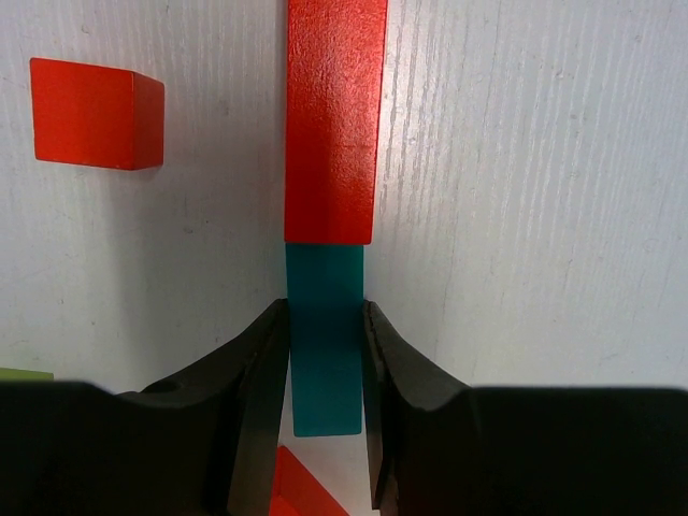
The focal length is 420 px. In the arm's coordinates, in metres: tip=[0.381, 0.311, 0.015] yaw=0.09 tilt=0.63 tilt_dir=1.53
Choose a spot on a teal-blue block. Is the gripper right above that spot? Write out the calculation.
Teal-blue block: pixel (324, 273)
Where the gripper would land: (326, 311)
Gap right in the picture: about -0.002 m
Gap up in the picture: about 0.016 m
Picture right, in the arm's axes = (cos(yaw), sin(yaw)) = (cos(0.09), sin(0.09)) = (0.996, 0.090)
Picture up, in the arm's axes = (-sin(yaw), cos(yaw)) = (-0.090, 0.996)
Move = gap right * picture right + gap up * picture up = -0.002 * (0.996, 0.090) + 0.016 * (-0.090, 0.996) = (-0.003, 0.016) m
Target = tip + move = (0.381, 0.311) + (-0.003, 0.016) = (0.378, 0.327) m
Distance to move = sqrt((-0.003)^2 + 0.016^2) = 0.016 m
Lined up (within 0.02 m)? 0.016 < 0.02, so yes
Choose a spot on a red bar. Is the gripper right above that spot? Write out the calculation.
Red bar: pixel (335, 34)
Where the gripper would land: (326, 311)
Gap right in the picture: about 0.001 m
Gap up in the picture: about 0.083 m
Picture right, in the arm's axes = (cos(yaw), sin(yaw)) = (cos(0.09), sin(0.09)) = (0.996, 0.090)
Picture up, in the arm's axes = (-sin(yaw), cos(yaw)) = (-0.090, 0.996)
Move = gap right * picture right + gap up * picture up = 0.001 * (0.996, 0.090) + 0.083 * (-0.090, 0.996) = (-0.006, 0.083) m
Target = tip + move = (0.381, 0.311) + (-0.006, 0.083) = (0.375, 0.394) m
Distance to move = sqrt((-0.006)^2 + 0.083^2) = 0.083 m
Lined up (within 0.02 m)? 0.083 >= 0.02, so no
